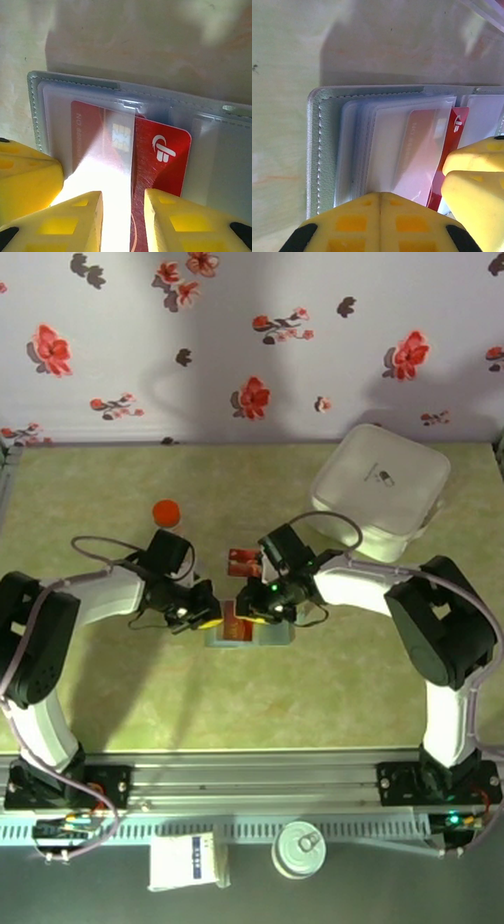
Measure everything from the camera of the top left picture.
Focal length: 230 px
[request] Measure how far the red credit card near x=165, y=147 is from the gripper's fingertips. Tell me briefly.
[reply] 2.9 centimeters, roughly.
